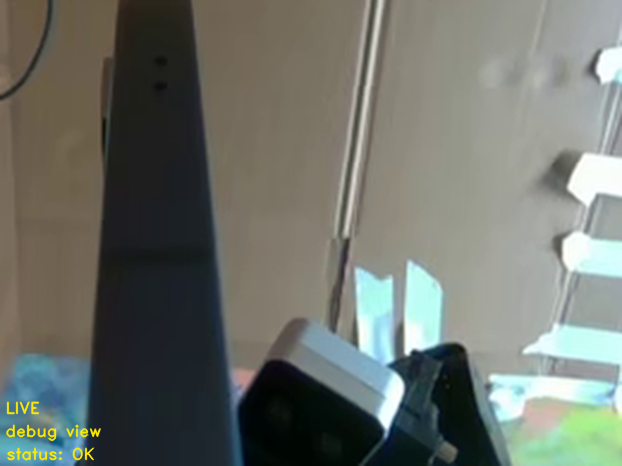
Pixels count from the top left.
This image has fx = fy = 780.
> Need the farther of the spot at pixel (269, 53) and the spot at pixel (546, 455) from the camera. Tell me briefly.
I'd go with the spot at pixel (546, 455).
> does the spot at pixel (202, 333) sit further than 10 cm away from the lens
nope
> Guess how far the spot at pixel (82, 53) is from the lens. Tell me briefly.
It's about 91.2 cm away.
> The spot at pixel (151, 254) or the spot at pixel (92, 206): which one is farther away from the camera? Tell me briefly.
I think the spot at pixel (92, 206).
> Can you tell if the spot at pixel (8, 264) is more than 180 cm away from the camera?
nope
